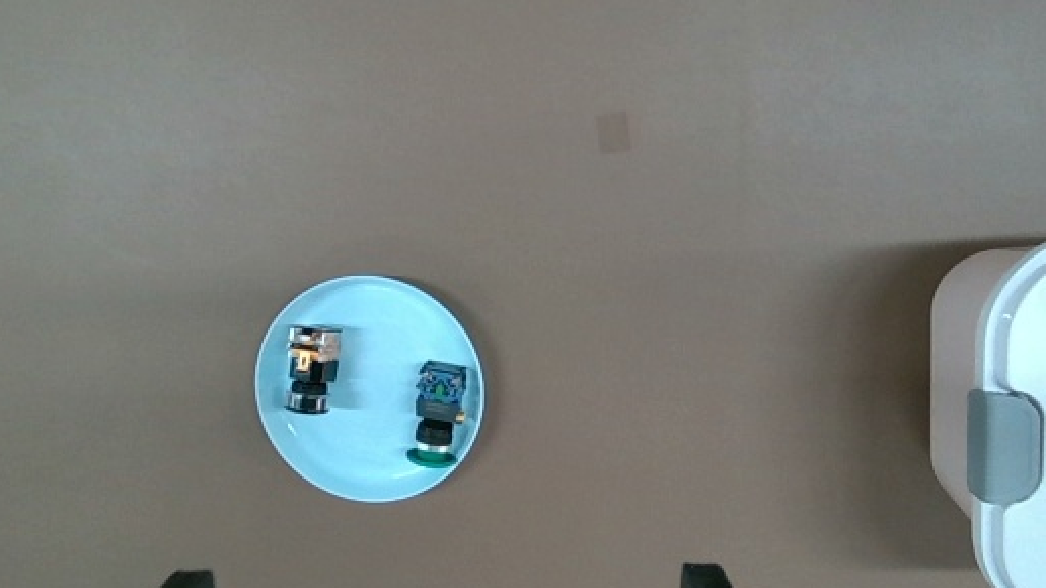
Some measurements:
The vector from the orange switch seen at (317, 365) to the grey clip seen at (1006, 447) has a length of 458 mm.
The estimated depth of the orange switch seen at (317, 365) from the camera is 603 mm.
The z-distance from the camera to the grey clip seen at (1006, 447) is 442 mm.
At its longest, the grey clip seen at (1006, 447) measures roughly 67 mm.
